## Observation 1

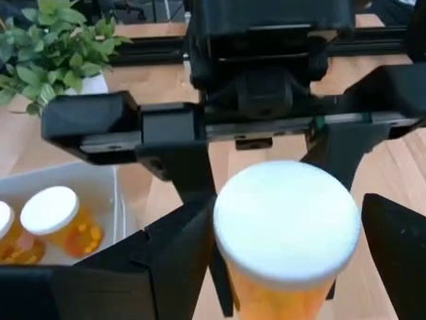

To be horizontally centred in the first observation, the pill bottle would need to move right.
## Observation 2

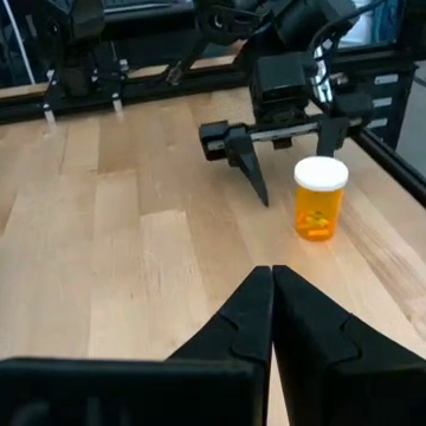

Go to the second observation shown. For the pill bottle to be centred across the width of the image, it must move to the left.
